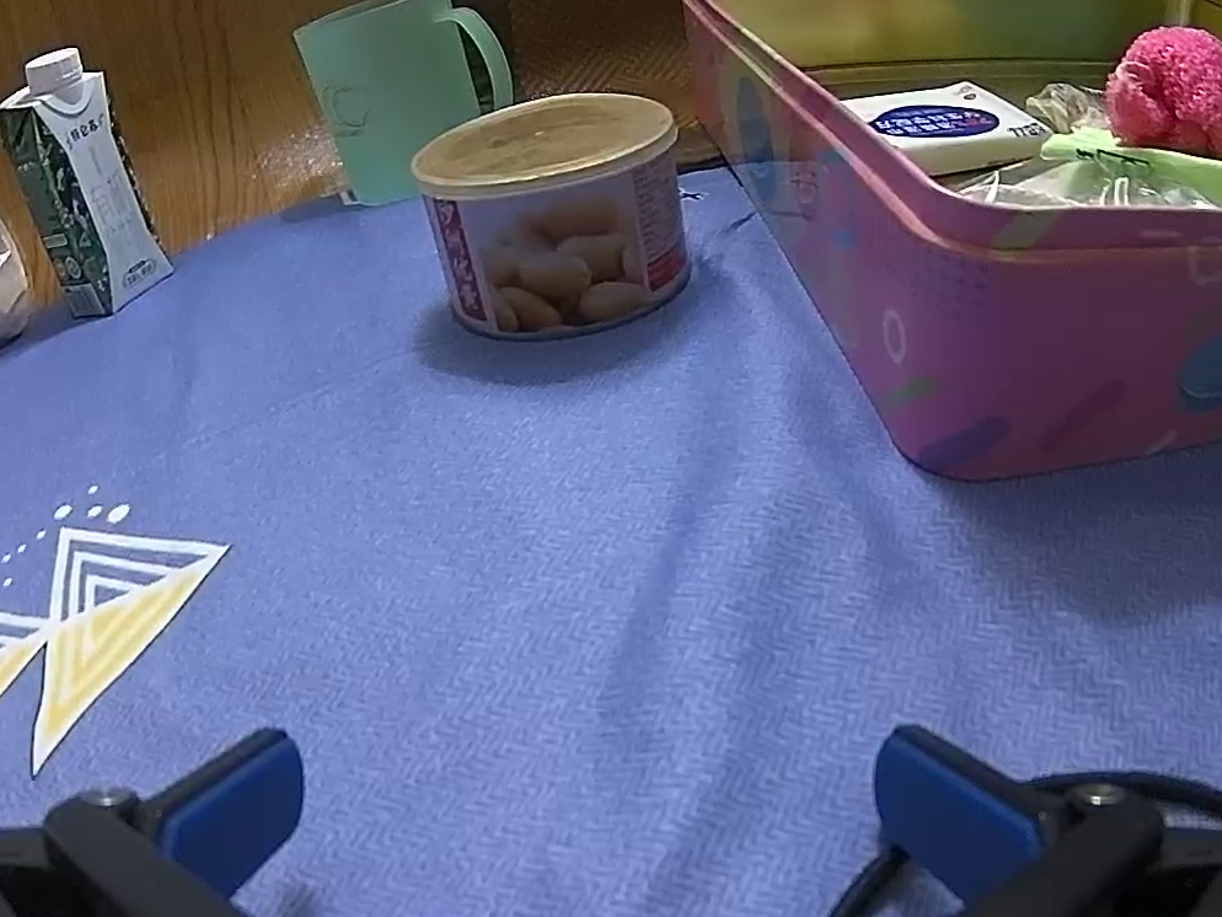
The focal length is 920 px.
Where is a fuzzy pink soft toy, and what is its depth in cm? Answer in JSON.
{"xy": [1183, 92], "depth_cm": 22.5}
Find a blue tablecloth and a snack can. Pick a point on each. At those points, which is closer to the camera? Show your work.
Blue tablecloth: at (556, 541), depth ≈ 20.6 cm
Snack can: at (562, 221), depth ≈ 25.1 cm
Depths: 20.6 < 25.1
Answer: blue tablecloth
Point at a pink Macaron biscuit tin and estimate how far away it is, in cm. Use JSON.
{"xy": [1134, 344], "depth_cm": 17.6}
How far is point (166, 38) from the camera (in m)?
0.419
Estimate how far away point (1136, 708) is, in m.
0.153
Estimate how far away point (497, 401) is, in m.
0.252
